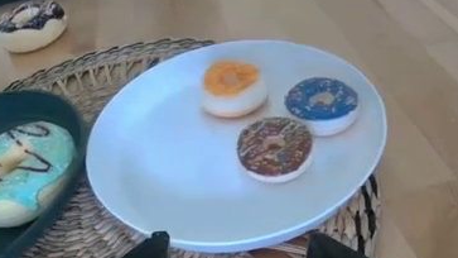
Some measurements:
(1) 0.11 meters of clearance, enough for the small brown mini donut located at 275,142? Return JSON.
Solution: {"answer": true}
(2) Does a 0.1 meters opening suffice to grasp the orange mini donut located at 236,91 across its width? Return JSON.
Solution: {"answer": true}
